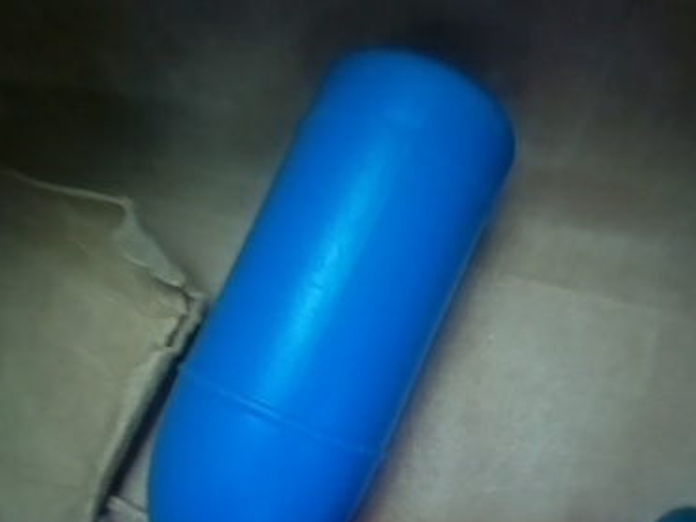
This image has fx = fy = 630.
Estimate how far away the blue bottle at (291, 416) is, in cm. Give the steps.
Actual size ≈ 3.1 cm
Endpoints: (183, 364), (378, 459)
Apparent size = √((378 − 183)² + (459 − 364)²) = 217 px
Distance = focal length × actual size ÷ apparent size = 630 × 3.1 ÷ 217 = 9.0 cm
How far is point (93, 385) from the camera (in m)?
0.111
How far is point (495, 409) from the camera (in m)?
0.111
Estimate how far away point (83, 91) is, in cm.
11.8
